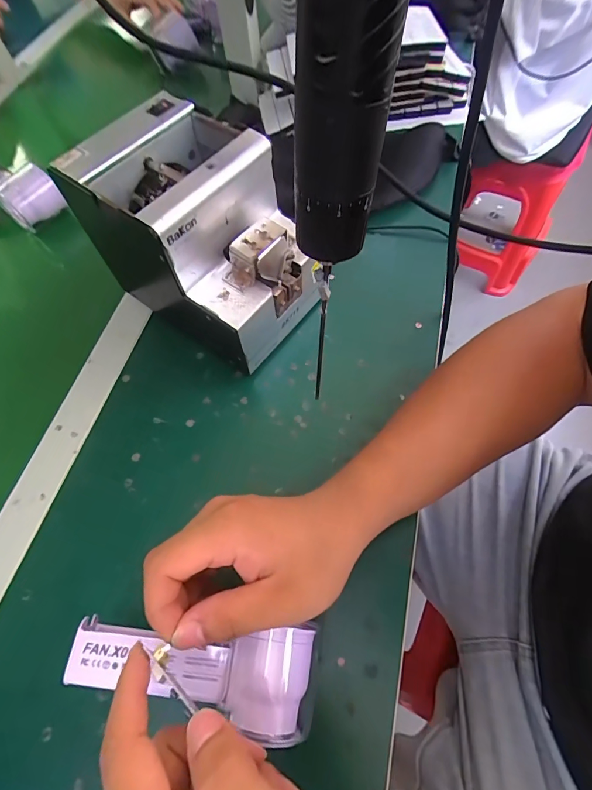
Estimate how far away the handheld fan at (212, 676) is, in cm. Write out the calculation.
Edge pixels: (62, 679), (312, 685)
Physical size ~ 15.8 cm
Size in the image = sqrt((312 - 62)**2 + (685 - 679)**2) = 250 px
Focal length ~ 380 px
Distance = focal length * physical size / size in the image = 380 * 15.8 / 250 = 24.0 cm
